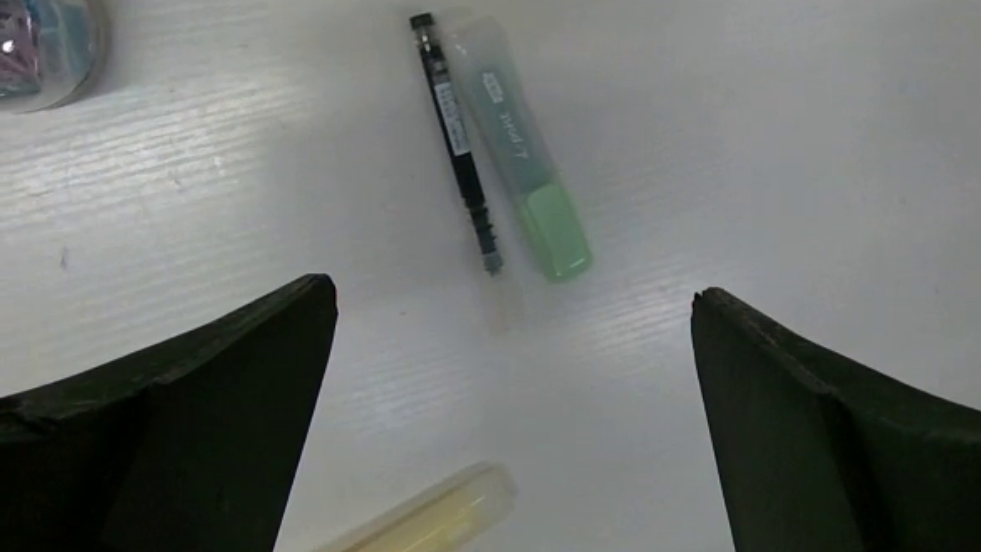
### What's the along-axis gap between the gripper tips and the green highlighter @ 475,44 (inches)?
5.8 inches

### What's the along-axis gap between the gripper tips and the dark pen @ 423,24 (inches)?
5.7 inches

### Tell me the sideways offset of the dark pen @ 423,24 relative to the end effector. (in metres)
left: 0.041 metres

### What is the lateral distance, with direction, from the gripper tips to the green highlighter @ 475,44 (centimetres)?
left: 2.1 centimetres

